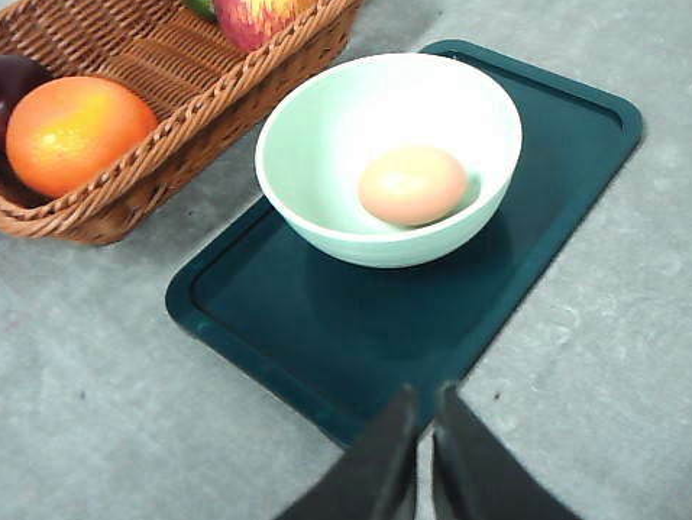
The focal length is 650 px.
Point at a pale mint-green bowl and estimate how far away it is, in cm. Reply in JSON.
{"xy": [310, 162], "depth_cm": 35.7}
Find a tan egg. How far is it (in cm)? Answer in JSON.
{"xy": [411, 184], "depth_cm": 32.9}
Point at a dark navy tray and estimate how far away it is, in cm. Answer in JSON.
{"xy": [556, 178], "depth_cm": 38.2}
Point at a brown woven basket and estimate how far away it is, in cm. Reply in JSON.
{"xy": [86, 215], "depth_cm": 32.5}
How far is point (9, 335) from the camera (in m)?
0.356
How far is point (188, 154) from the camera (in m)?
0.386
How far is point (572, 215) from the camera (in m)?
0.360
